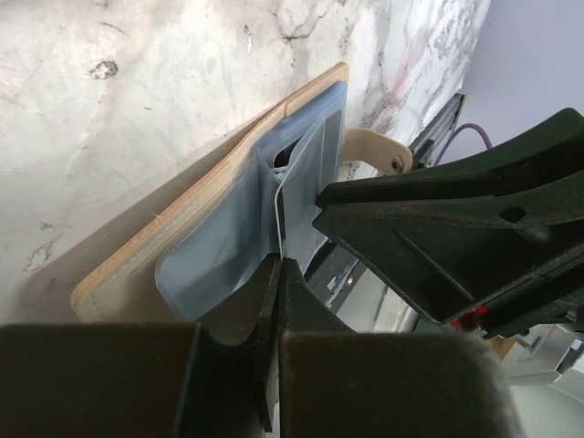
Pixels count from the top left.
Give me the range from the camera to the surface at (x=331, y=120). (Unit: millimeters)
It's about 166 mm away.
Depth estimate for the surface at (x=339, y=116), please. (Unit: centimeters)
It's 17.0 cm away.
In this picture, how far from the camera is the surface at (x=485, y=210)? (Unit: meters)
Around 0.141 m.
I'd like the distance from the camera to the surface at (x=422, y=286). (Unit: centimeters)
It's 17.3 cm away.
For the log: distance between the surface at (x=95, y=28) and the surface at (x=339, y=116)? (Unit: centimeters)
Just about 11.8 cm.
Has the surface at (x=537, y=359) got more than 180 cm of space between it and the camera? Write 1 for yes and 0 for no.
0
